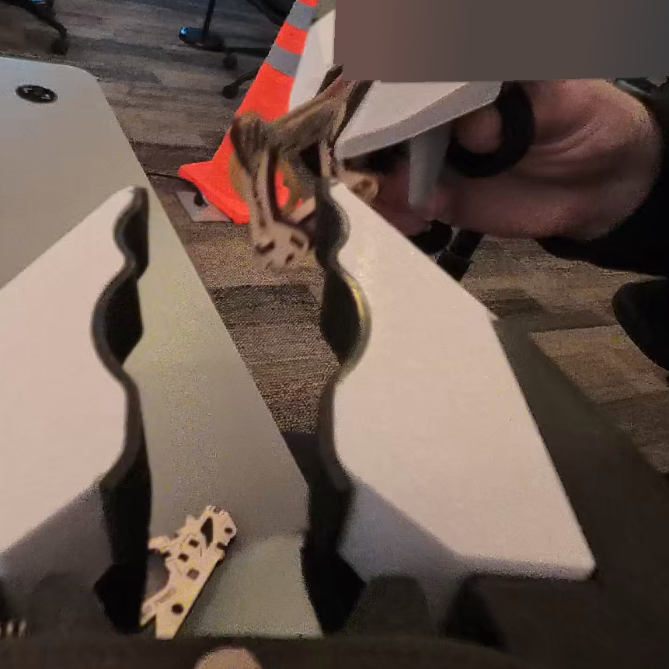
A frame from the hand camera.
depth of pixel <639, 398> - 1.875 m.
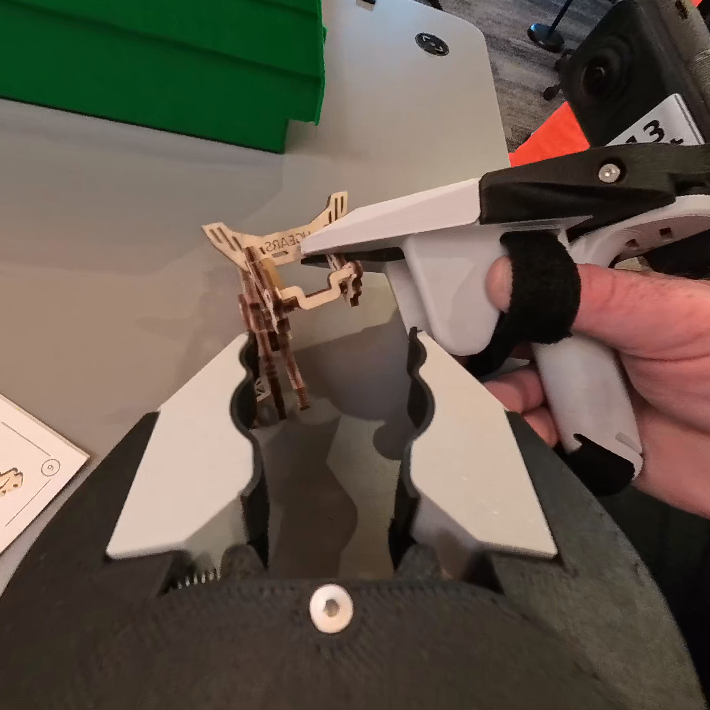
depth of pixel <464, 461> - 0.077 m.
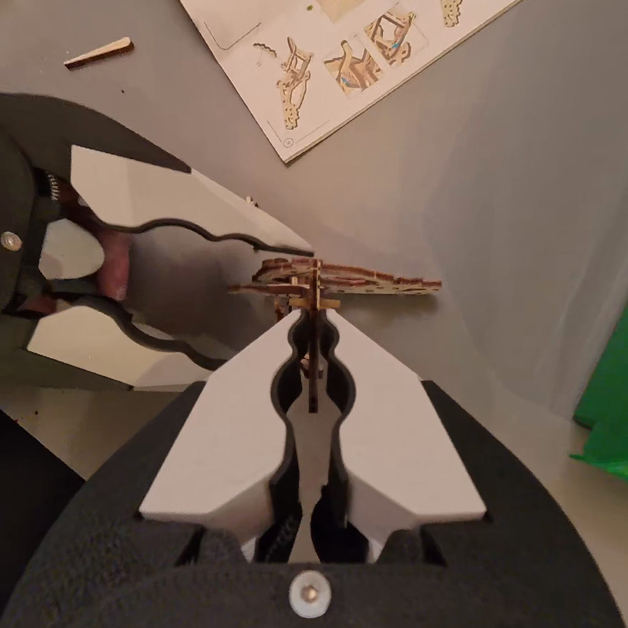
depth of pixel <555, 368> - 0.177 m.
